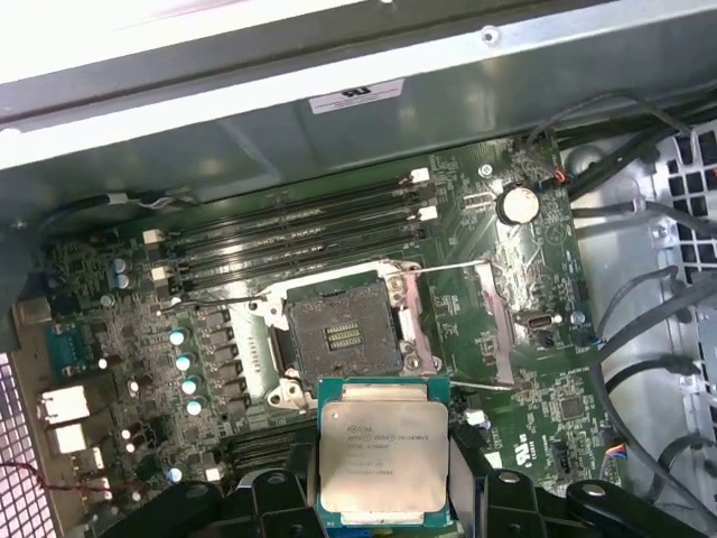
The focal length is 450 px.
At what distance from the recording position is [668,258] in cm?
27.2

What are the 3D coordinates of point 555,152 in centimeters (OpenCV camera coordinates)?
(11.4, -7.0, 25.2)

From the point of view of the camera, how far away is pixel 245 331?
0.258 metres

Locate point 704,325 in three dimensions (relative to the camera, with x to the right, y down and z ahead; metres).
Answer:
(0.146, 0.021, 0.185)

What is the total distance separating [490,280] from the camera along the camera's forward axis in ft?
0.845

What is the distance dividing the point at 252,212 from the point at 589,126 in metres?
0.209

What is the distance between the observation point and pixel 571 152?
0.270 metres

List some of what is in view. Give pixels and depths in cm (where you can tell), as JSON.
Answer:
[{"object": "wire lever", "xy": [448, 266]}, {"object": "motherboard", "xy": [538, 426], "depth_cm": 26.2}]

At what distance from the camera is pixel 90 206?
20.3 cm

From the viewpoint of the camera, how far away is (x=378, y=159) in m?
0.247

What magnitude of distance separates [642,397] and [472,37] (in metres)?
0.265

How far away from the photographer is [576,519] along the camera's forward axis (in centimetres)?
10.3

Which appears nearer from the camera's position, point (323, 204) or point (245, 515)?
point (245, 515)

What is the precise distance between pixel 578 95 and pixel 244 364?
223mm

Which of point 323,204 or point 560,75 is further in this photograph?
point 323,204

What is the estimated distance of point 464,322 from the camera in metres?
0.259

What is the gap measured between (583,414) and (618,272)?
89 mm

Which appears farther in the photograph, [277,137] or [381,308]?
[381,308]
